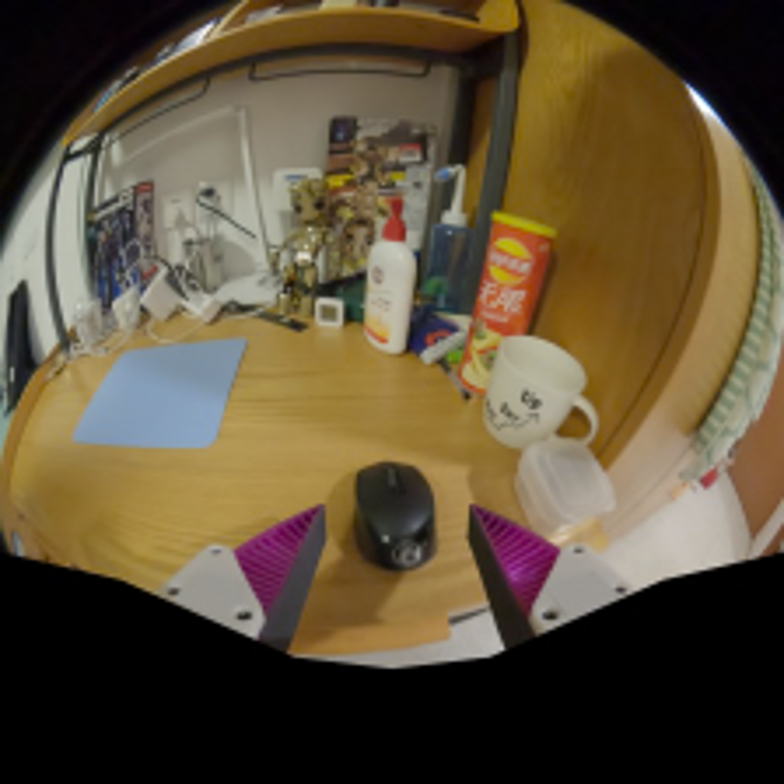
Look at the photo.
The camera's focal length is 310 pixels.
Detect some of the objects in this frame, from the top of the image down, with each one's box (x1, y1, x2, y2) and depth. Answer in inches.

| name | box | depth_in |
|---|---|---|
| blue pump bottle | [420, 164, 472, 312] | 16.8 |
| gold robot figurine | [270, 178, 332, 315] | 16.3 |
| white lotion bottle | [364, 200, 416, 354] | 13.4 |
| red chip canister | [458, 214, 556, 396] | 9.9 |
| white power adapter | [140, 270, 182, 322] | 17.2 |
| white power adapter | [182, 294, 220, 322] | 16.9 |
| small white digital clock | [315, 298, 343, 326] | 17.7 |
| white mug | [483, 336, 598, 448] | 9.6 |
| blue mouse pad | [74, 340, 248, 448] | 12.0 |
| clear plastic container | [514, 438, 616, 536] | 8.3 |
| black computer mouse | [354, 462, 438, 570] | 7.6 |

